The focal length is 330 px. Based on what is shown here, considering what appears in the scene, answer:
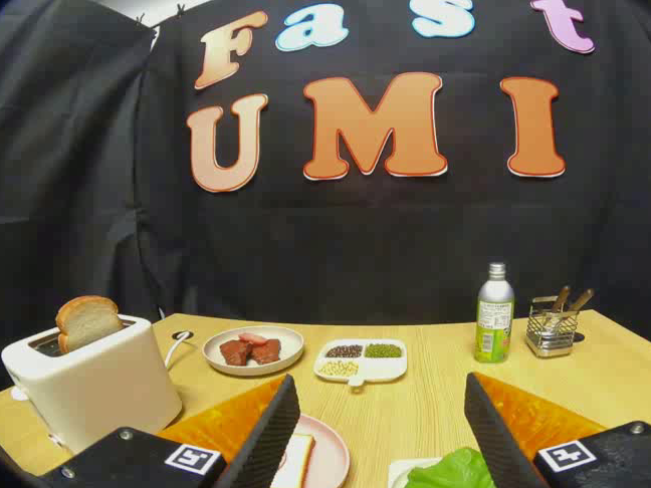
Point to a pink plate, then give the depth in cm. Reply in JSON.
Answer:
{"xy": [328, 467], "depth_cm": 28.1}

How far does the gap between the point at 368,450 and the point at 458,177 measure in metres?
0.707

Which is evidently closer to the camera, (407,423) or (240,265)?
(407,423)

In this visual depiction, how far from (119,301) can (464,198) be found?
44.46 inches

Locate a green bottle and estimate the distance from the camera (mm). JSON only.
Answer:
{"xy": [494, 312], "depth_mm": 478}

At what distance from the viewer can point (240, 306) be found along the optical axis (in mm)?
1011

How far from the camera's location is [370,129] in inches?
31.61

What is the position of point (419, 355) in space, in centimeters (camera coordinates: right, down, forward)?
(17.3, 24.9, 58.1)

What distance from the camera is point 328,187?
0.864 m

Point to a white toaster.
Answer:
(96,383)

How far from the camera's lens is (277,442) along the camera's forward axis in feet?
0.347

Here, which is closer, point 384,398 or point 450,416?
point 450,416

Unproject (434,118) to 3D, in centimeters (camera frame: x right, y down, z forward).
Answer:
(26.7, -37.0, 75.3)

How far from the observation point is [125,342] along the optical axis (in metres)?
0.314

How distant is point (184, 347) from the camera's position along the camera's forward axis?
0.658 meters

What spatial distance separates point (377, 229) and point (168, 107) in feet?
2.997

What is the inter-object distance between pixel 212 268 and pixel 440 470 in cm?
93.7

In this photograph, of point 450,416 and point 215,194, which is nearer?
point 450,416

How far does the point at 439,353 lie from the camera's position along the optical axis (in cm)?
57.5

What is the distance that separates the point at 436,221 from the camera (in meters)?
0.787
